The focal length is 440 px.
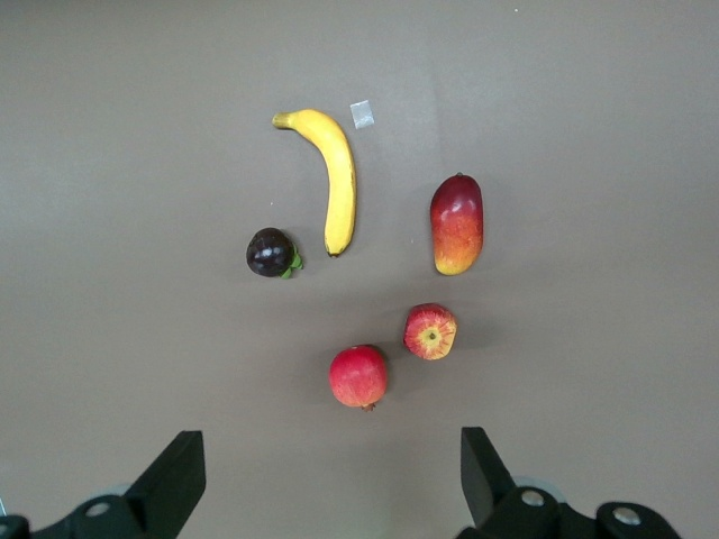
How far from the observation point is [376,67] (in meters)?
0.529

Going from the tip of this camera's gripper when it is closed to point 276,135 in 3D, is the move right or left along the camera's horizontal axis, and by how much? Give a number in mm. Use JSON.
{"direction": "left", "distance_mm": 100}

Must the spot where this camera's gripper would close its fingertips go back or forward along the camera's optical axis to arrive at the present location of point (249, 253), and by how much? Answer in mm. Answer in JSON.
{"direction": "forward", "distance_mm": 375}

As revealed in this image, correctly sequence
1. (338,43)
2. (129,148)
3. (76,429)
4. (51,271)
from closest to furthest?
1. (338,43)
2. (129,148)
3. (51,271)
4. (76,429)

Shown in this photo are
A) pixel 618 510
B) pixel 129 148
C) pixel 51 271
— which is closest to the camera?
pixel 618 510

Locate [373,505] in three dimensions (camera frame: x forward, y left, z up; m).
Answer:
(0.652, -0.016, -0.349)

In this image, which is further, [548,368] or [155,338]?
[155,338]

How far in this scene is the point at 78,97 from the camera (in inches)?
22.21

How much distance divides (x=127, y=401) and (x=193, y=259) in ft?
0.817

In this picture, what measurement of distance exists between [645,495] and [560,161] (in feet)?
1.598

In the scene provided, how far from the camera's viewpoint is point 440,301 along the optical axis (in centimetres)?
58.1

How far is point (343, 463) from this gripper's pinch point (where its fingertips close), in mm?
525

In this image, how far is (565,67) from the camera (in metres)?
0.512

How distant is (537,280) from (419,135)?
0.240 metres

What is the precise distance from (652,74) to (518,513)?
58.4cm

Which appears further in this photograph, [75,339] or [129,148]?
[75,339]

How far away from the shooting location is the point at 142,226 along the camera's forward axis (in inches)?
23.32

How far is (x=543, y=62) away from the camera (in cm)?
51.3

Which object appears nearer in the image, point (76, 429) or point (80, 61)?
point (80, 61)

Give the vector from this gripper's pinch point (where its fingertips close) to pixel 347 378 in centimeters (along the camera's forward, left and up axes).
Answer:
(38.4, 0.9, -6.9)

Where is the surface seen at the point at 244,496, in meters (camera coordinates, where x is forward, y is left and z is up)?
(0.667, 0.183, -0.344)

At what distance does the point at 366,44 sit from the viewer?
0.525 meters

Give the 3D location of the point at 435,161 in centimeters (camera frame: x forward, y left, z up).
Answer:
(54.6, -9.1, 14.2)

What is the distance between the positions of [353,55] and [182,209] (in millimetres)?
298

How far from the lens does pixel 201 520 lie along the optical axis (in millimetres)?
683

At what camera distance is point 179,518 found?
0.126 meters

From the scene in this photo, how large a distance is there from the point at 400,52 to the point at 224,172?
0.880 ft
